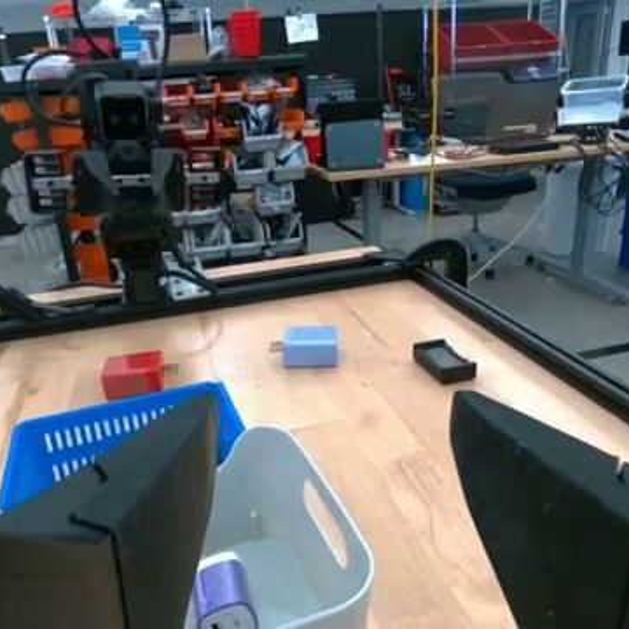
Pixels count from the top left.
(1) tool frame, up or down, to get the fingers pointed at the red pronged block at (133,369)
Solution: down
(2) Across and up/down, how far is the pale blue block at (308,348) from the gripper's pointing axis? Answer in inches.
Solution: right by 0.7 inches, down by 6.5 inches
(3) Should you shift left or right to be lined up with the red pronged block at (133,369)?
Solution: left
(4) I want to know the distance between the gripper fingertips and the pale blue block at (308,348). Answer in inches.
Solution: 17.5 inches
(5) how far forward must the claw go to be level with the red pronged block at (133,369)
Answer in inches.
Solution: 15.0 inches
